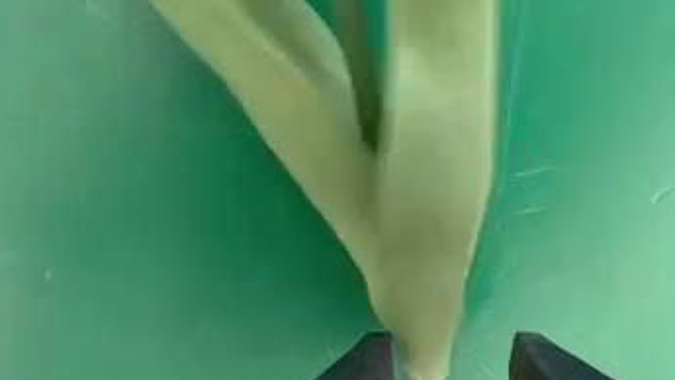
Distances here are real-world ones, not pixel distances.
> How far is pixel (666, 157) away from pixel (329, 196)? A rough figure will do. Spell it out.
Six centimetres
> how far is pixel (554, 134) from pixel (24, 351) in real life
A rough figure will do. Spell it out.
Nine centimetres
> If I drew a straight line from pixel (69, 236) to pixel (507, 124), how long would it be? A rough figure will do. Spell it out.
Seven centimetres
